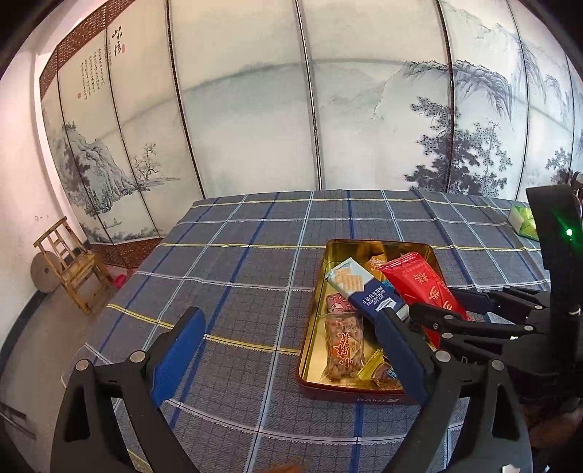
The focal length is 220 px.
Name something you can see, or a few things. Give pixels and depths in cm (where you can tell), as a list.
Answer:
- wooden chair [73, 266]
- red packet [415, 280]: 18.0 cm
- gold tin [309, 328]: 23.4 cm
- clear nut pack [343, 349]
- green packet [525, 222]

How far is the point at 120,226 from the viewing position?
1.184m

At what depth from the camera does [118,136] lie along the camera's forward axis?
0.824 meters

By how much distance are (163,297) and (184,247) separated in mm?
161

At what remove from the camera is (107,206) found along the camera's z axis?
1095 millimetres

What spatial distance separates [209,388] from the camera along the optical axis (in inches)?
8.80

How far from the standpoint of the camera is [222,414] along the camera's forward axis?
0.639ft

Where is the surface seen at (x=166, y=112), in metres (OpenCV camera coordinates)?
(-0.512, -0.559, 0.703)

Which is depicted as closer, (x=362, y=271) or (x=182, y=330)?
(x=182, y=330)

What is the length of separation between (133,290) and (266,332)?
31.6 centimetres

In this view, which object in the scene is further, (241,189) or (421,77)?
(241,189)

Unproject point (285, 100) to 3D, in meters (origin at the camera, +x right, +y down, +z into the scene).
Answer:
(-0.015, -0.489, 0.633)

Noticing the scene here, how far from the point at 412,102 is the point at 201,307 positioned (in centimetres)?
82.0

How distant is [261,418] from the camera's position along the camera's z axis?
0.191m

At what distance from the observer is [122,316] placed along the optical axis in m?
0.327

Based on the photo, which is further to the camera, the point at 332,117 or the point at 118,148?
the point at 118,148

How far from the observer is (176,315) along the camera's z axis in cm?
32.3

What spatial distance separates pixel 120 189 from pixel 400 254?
142.1 centimetres
